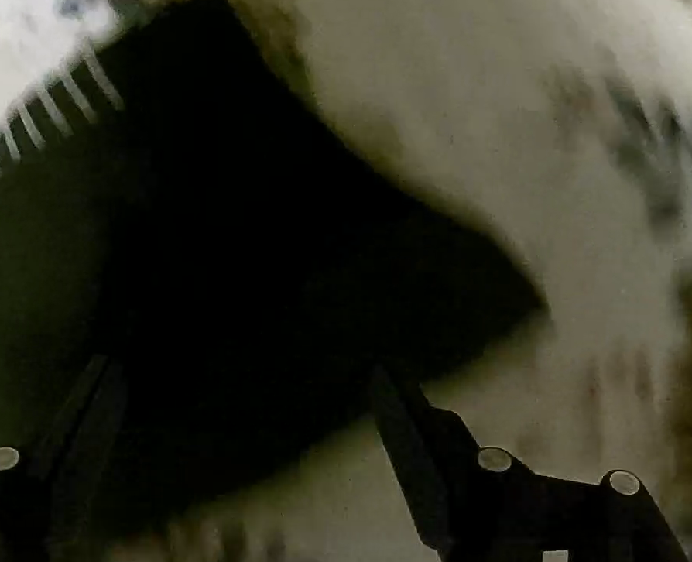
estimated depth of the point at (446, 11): 20.6 centimeters
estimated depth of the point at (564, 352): 20.0 centimeters
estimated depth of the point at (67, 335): 23.9 centimeters
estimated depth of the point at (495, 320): 20.7 centimeters
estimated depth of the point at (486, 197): 20.7 centimeters
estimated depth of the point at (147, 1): 24.3 centimeters
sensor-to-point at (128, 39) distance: 24.5 centimeters
